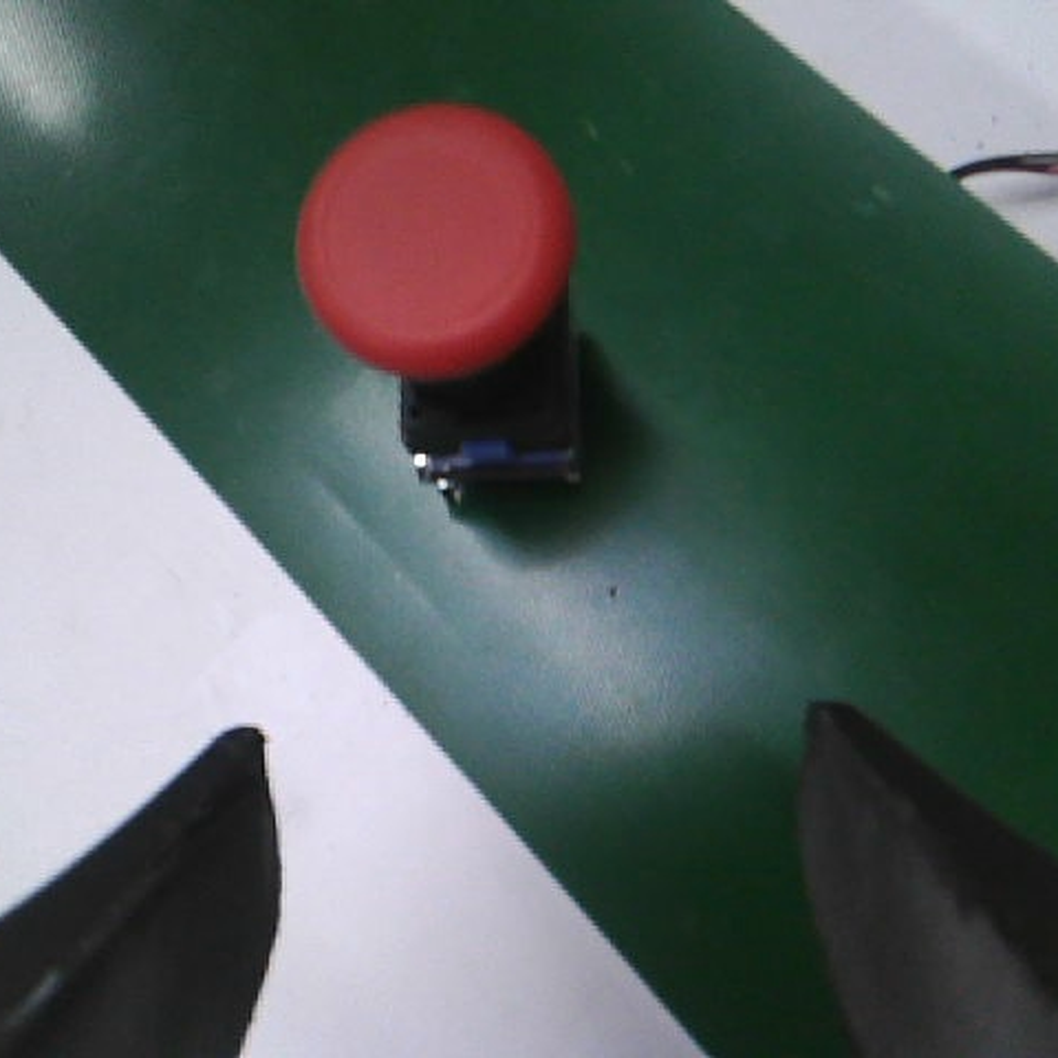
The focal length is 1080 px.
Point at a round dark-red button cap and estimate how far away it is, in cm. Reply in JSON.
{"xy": [437, 232], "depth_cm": 13.9}
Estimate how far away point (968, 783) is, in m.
0.192
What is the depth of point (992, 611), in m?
0.198
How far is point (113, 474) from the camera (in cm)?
30.9
